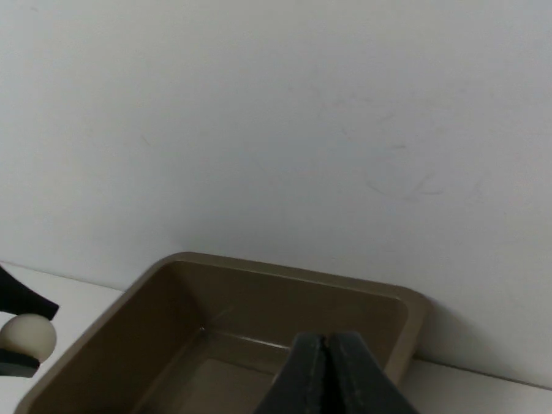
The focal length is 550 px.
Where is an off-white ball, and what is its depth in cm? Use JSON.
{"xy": [26, 335], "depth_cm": 39.2}
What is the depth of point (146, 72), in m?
0.471
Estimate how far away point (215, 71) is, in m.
0.435
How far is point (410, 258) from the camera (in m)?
0.468
